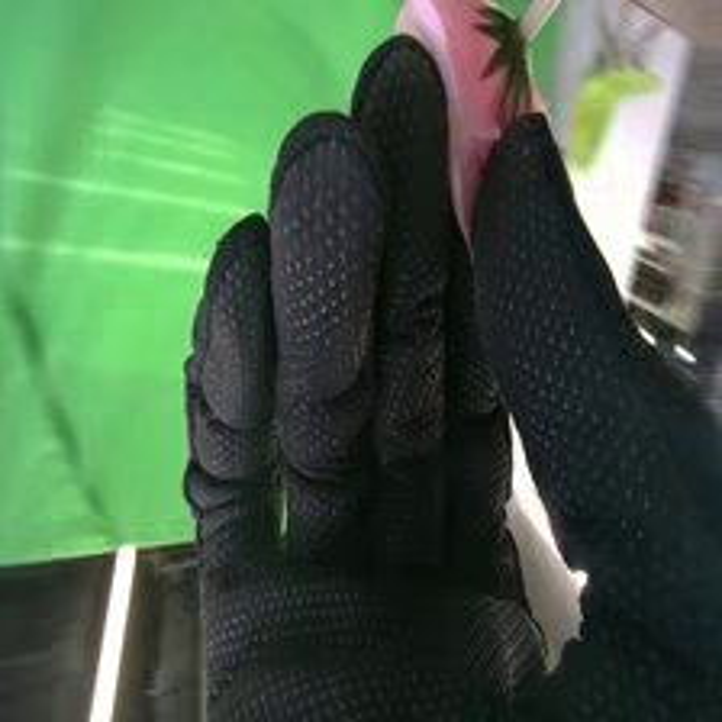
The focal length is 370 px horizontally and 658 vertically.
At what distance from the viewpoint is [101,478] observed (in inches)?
42.44

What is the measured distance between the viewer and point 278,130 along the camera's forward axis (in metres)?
1.092

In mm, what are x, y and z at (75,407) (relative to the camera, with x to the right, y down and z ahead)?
(-818, 78, 1021)

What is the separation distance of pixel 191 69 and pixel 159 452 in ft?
2.132

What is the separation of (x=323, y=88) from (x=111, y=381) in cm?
79.0

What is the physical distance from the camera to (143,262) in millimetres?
1022

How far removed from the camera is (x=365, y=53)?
1.109 metres

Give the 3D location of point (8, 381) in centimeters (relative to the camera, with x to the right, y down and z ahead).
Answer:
(-93.5, 3.5, 94.8)

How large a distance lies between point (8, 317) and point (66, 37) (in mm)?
426

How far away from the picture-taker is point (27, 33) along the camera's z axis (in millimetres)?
836

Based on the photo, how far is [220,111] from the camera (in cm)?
102.2

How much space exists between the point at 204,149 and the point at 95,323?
1.336ft

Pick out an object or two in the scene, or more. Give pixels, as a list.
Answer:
- pink flower (472, 82)

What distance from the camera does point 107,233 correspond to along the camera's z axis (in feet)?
3.199

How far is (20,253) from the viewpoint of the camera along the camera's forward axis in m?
0.909
